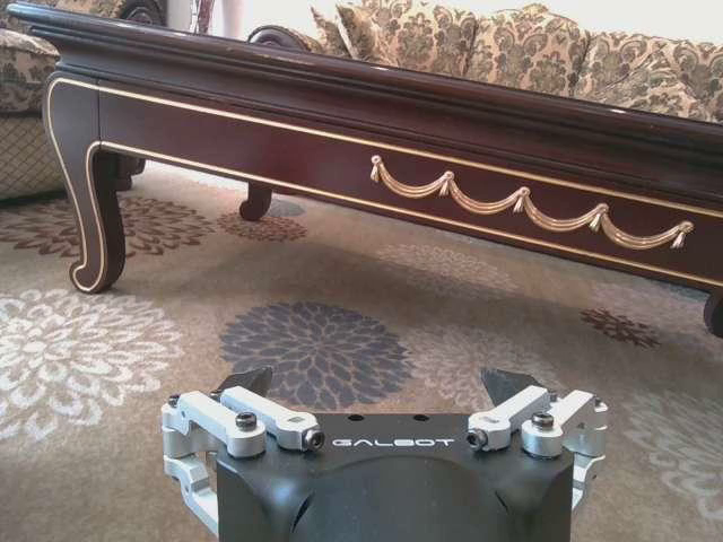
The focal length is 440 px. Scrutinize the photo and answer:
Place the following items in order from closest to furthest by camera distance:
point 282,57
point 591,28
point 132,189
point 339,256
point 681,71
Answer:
point 282,57 → point 339,256 → point 132,189 → point 681,71 → point 591,28

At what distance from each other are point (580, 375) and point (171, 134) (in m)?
0.913

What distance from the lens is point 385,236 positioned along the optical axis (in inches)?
63.15

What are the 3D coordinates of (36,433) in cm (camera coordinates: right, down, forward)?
(-40.6, 20.3, 55.7)

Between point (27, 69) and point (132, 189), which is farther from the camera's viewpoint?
point (132, 189)

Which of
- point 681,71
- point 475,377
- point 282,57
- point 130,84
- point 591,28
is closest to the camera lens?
point 282,57

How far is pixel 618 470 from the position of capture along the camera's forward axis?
67.6 cm

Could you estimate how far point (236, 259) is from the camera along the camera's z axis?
1179 mm

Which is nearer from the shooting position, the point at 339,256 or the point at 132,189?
the point at 339,256

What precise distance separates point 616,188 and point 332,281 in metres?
0.712

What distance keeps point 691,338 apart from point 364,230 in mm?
1042

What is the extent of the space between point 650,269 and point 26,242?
1.285 metres

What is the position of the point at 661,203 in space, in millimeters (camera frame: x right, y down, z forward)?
(405, -93, 579)

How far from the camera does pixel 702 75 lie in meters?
1.874

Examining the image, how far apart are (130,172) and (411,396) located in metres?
1.321

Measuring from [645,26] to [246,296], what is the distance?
2362 mm

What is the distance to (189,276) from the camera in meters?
1.036

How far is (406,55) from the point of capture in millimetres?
2126

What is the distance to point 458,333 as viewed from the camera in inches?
39.39

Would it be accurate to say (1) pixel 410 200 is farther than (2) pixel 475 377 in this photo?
No

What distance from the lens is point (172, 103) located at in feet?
2.311

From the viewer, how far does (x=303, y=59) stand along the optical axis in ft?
1.976

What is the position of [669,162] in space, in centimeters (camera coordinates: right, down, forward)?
(39.8, -14.2, 55.5)
